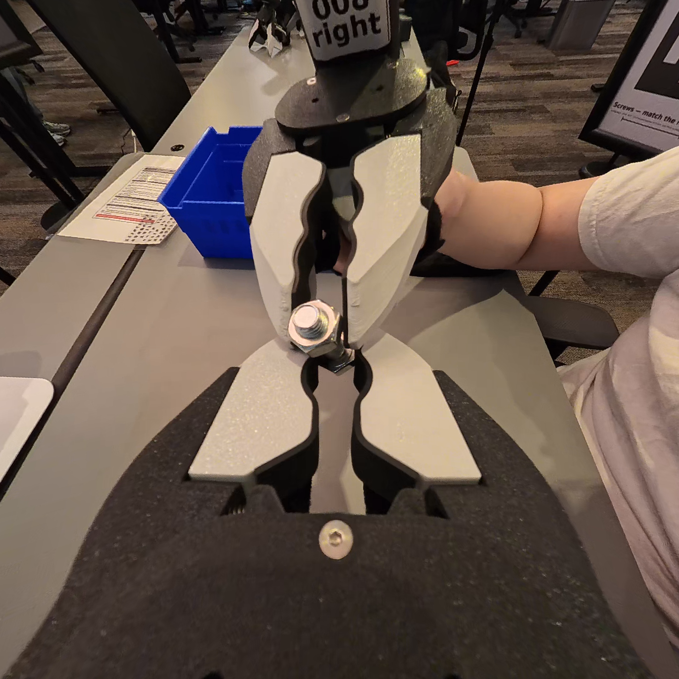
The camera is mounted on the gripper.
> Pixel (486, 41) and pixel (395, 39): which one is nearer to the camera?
Pixel (395, 39).
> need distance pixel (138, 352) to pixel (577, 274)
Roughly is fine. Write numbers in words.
One hundred seventy-four centimetres.
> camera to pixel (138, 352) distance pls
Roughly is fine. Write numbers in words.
Thirty-six centimetres.
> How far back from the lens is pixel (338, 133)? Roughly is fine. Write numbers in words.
Thirteen centimetres.
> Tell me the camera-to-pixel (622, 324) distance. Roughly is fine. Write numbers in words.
One hundred twenty-one centimetres.
